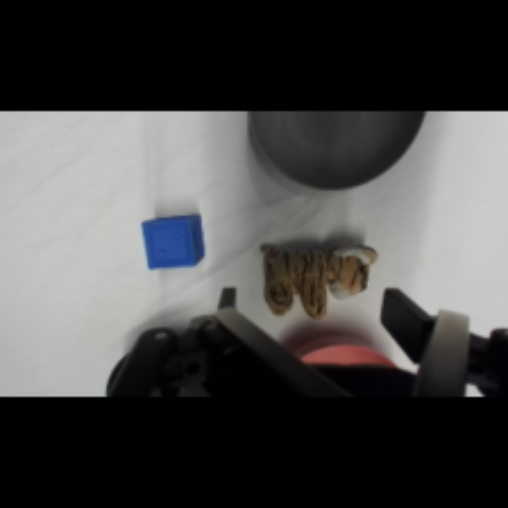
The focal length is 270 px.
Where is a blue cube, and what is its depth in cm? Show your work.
Pixel: (173, 241)
Edges: (172, 219), (175, 267)
Size in the image = sqrt((175 - 172)**2 + (267 - 219)**2) = 48 px
Real size ~ 5.4 cm
Distance = focal length * real size / size in the image = 270 * 5.4 / 48 = 30.4 cm
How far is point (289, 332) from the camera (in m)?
0.386
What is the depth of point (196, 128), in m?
0.329
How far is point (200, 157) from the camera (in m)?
0.336
